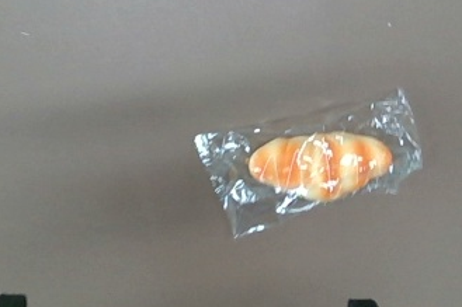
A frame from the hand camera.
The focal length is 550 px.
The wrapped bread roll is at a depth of 50 centimetres.
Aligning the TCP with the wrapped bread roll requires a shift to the right.
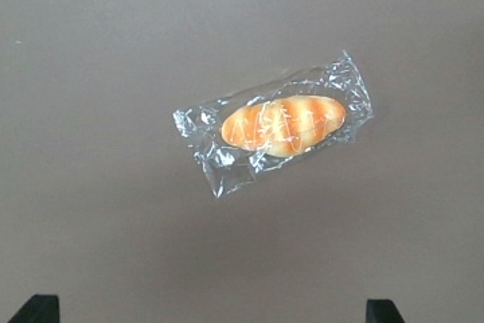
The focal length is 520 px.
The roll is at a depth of 55 centimetres.
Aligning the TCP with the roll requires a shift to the right.
